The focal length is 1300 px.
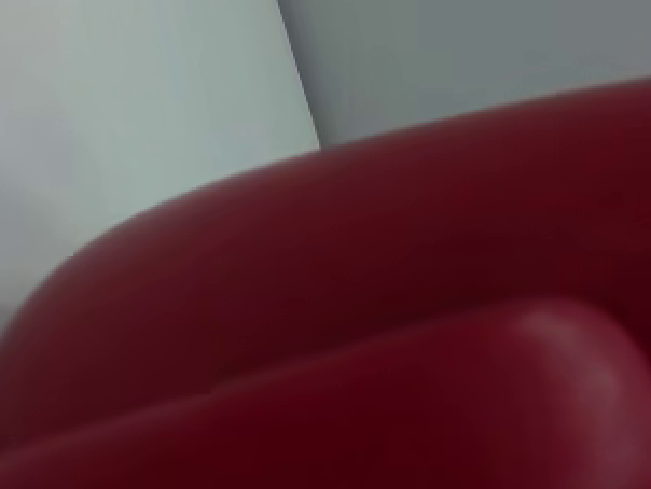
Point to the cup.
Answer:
[481,459]

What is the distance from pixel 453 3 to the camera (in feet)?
1.496

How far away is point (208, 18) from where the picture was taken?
349 millimetres

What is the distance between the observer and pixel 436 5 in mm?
458

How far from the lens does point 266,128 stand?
37.1 cm

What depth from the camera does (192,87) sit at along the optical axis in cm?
30.6

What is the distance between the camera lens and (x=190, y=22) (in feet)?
1.073

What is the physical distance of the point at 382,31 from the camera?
18.22 inches
